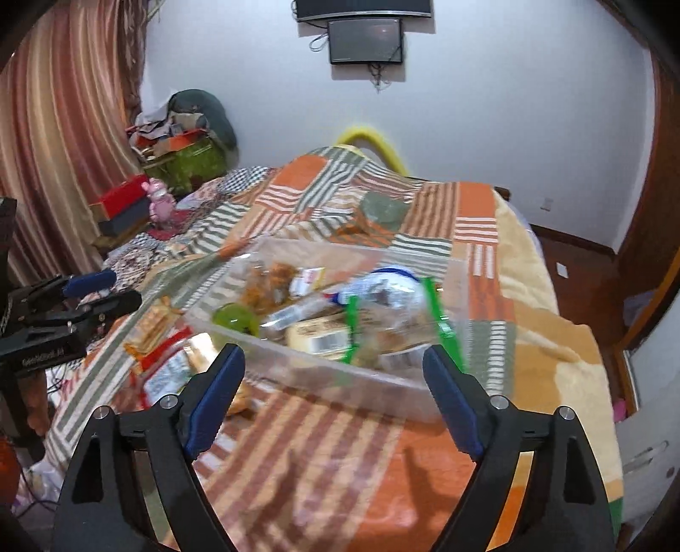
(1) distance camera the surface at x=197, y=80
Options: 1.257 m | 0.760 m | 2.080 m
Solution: 1.257 m
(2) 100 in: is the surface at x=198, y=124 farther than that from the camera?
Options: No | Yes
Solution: No
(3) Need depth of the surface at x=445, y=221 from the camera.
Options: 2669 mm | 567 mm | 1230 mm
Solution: 567 mm
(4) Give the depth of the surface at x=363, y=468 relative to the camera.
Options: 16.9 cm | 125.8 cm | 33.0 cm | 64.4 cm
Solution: 16.9 cm
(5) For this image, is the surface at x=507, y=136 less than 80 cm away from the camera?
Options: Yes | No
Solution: No
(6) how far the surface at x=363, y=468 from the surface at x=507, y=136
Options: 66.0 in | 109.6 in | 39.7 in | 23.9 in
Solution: 66.0 in
